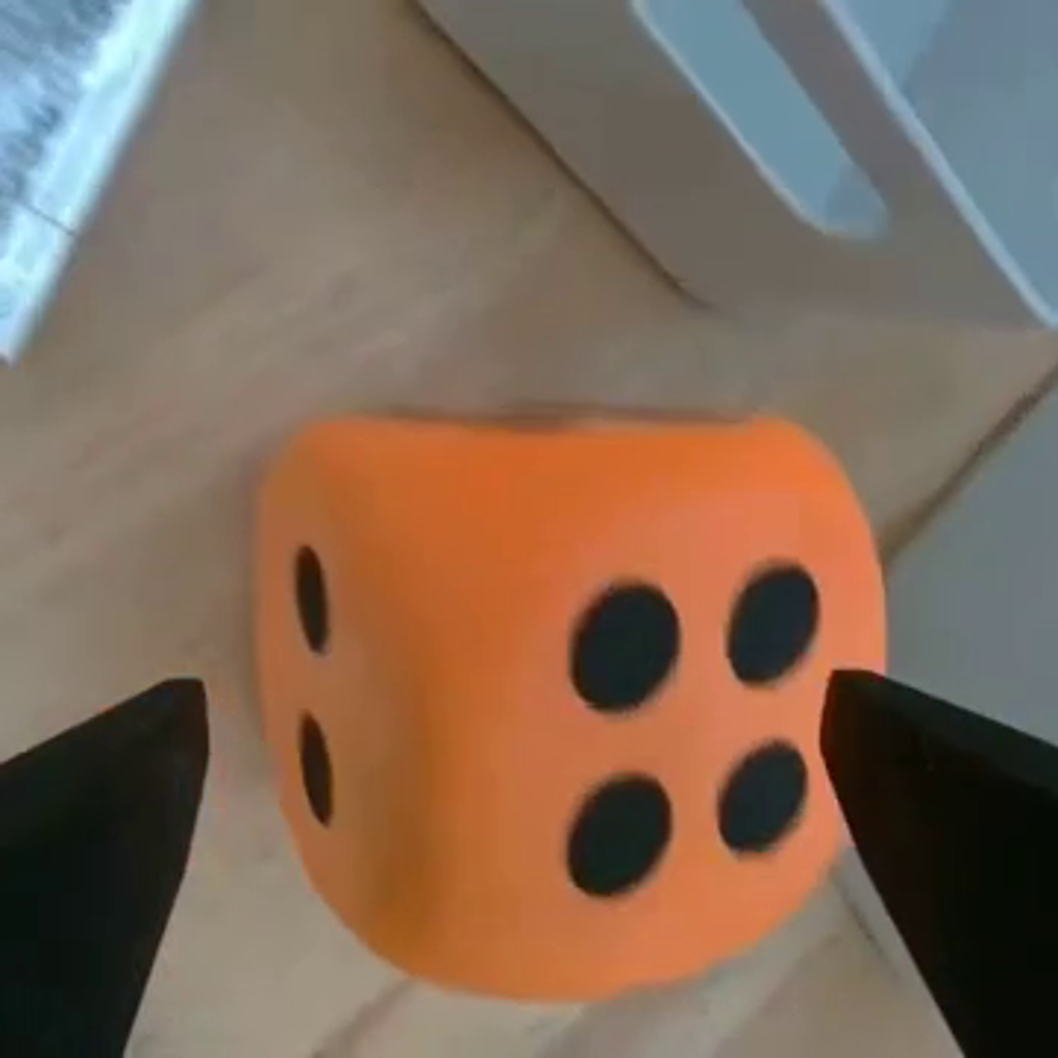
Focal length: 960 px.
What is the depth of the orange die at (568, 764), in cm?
12.5
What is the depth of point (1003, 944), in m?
0.078
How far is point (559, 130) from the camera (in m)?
0.178
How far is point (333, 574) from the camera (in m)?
0.130
